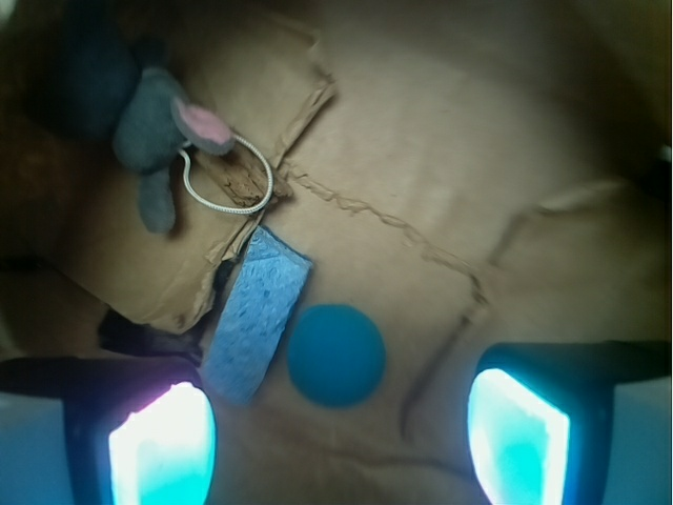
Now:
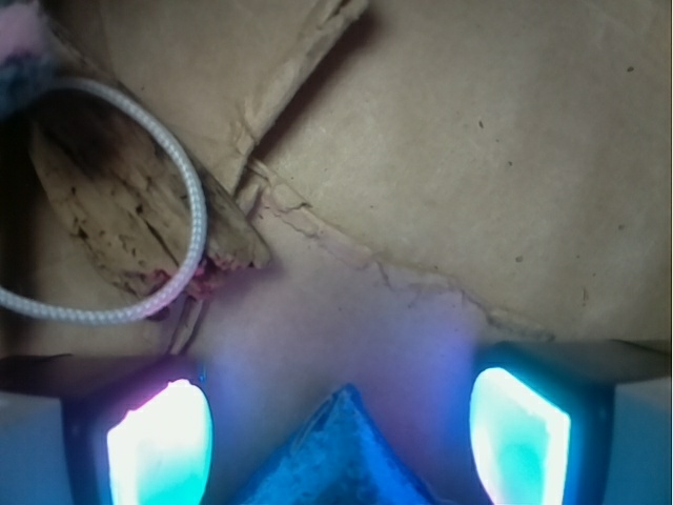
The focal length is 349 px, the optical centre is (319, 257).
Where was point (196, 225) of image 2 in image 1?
[269, 181]
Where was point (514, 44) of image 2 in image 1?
[390, 104]
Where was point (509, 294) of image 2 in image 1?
[388, 209]
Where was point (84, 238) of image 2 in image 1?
[229, 186]
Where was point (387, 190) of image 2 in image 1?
[338, 168]
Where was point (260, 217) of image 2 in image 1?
[287, 180]
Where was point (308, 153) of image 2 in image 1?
[306, 153]
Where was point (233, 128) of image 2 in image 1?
[276, 144]
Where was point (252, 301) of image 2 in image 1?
[285, 215]
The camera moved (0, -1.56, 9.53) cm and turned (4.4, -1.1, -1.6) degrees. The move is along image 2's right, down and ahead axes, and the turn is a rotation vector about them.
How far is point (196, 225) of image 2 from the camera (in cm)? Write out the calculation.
In image 1: (269, 181)
Lens distortion: small
With the camera's turn undone = (269, 181) rotated by (-4.4, 1.1, 1.6) degrees = (278, 208)
Shift in x = 278 − 196 = 82 px
Pixels from centre = 278 − 319 = -41 px
Depth = (focal length × move right − pixels from centre × move ahead) / shift = (349 × 0 − (-41) × 9.53) / 82 = (0 − (-390.73)) / 82 = 390.73 / 82 = 4.8 cm
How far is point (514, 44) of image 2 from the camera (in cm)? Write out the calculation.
In image 1: (390, 104)
Lens distortion: too large to triangulate
Depth ≈ 6.0 cm
